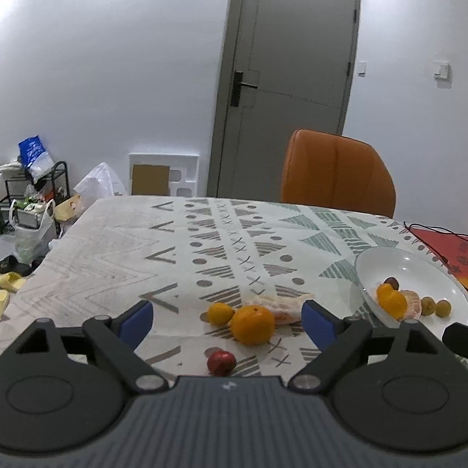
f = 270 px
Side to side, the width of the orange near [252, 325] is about 0.043 meters.
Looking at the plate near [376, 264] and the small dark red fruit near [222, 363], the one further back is the plate.
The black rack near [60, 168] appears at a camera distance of 1.521 meters.
